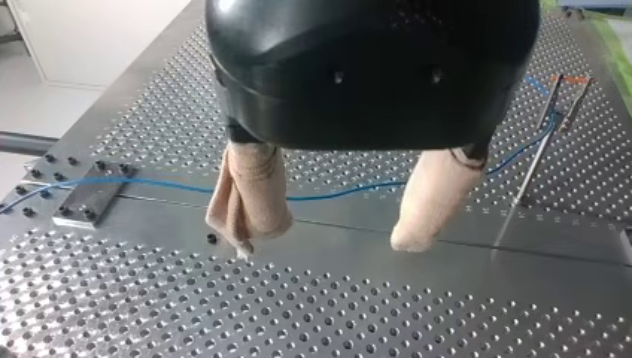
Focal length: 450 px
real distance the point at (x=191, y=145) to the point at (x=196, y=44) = 0.30 m.
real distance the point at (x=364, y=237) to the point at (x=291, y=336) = 0.14 m.
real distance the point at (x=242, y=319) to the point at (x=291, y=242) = 0.10 m.
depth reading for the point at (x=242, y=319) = 0.42 m.
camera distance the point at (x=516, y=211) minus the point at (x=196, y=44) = -0.28 m.
